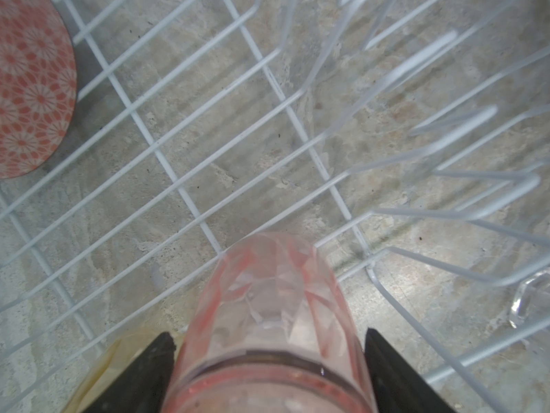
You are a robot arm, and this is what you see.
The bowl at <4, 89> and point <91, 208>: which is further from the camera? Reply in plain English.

Point <91, 208>, by depth.

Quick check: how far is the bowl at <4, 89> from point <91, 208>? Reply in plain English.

My estimate is 8.3cm.

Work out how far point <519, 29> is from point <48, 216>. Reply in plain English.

~34.7cm

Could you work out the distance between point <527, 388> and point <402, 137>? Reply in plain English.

About 19.0cm, straight-line.

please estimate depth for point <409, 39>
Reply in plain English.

15.6cm, roughly.

